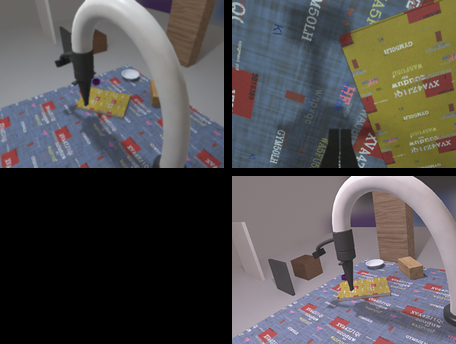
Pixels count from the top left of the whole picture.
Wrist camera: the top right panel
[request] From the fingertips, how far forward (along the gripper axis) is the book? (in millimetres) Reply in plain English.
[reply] The approach-axis offset between the TCP and the book is 34 mm.
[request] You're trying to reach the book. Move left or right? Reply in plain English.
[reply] To grasp the book, the jaws have to slide right.
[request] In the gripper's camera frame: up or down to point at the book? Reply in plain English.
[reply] For the fingers to point right at the book, the wrist-cam view says move up.
